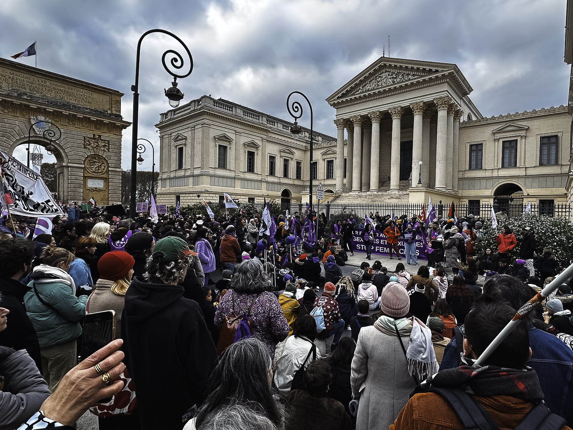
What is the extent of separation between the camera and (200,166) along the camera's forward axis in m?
38.1

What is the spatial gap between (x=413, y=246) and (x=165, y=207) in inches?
536

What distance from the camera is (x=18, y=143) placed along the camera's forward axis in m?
26.4

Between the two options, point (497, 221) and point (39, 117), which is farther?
point (39, 117)

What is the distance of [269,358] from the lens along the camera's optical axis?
1.71 meters

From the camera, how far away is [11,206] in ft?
22.4

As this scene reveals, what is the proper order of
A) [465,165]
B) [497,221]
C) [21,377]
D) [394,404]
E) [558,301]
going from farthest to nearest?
[465,165], [497,221], [558,301], [394,404], [21,377]

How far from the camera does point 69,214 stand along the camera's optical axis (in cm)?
1600

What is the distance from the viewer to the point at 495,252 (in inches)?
433

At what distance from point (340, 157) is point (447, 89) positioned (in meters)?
11.5

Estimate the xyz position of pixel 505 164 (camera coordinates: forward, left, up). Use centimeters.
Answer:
(2981, -2084, 481)

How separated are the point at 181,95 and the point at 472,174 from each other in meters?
30.7

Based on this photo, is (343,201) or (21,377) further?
(343,201)

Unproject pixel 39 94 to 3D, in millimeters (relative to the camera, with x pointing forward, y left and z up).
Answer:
(27153, 19939, 9725)

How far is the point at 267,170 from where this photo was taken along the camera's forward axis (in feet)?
143

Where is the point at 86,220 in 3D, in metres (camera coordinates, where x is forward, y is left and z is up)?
(6.38, 3.82, -0.09)

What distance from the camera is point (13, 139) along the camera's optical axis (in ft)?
85.7

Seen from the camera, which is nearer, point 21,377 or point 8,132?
point 21,377

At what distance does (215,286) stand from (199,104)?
3662 centimetres

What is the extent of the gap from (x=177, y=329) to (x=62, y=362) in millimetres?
1927

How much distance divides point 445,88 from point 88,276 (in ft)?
103

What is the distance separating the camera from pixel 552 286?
144 centimetres

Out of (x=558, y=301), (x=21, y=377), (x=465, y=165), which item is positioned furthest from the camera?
(x=465, y=165)
